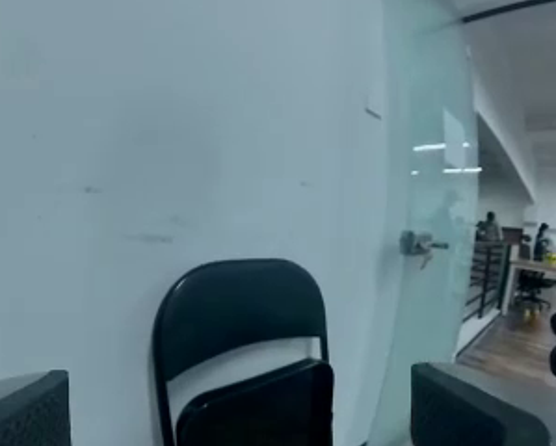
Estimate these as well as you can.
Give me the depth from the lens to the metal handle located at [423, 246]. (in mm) 868 millimeters
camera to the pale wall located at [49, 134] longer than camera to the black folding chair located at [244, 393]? no
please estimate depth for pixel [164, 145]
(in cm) 49.4 centimeters
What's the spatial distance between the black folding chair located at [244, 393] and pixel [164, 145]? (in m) 0.511 meters
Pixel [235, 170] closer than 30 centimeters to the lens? no
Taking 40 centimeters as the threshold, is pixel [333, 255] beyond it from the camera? yes
